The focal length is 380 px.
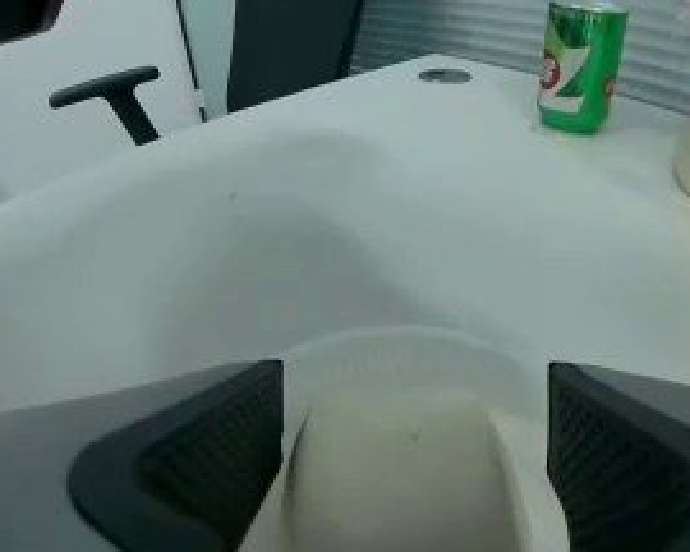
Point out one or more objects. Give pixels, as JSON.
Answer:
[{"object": "plate", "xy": [402, 346]}]

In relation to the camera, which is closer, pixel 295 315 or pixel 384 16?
pixel 295 315

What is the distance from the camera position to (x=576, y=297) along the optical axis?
0.162 meters

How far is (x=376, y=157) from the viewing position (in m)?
0.281

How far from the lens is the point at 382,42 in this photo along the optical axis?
0.656 meters

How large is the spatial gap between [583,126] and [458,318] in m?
0.224

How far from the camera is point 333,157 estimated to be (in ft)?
0.948

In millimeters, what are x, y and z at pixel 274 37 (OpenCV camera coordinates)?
(-149, -438, 639)

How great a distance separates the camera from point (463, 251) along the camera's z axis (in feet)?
0.648

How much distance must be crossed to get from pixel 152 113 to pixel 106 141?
256 mm

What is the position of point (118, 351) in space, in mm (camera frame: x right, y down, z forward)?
(-109, 40, 184)

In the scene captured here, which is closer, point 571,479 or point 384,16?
point 571,479

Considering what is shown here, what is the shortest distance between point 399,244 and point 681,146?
22.1 centimetres

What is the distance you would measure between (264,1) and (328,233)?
67.6cm

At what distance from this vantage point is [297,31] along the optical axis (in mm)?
579

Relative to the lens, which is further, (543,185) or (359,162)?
(359,162)

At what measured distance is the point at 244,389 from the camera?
8.2cm

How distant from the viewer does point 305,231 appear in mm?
228
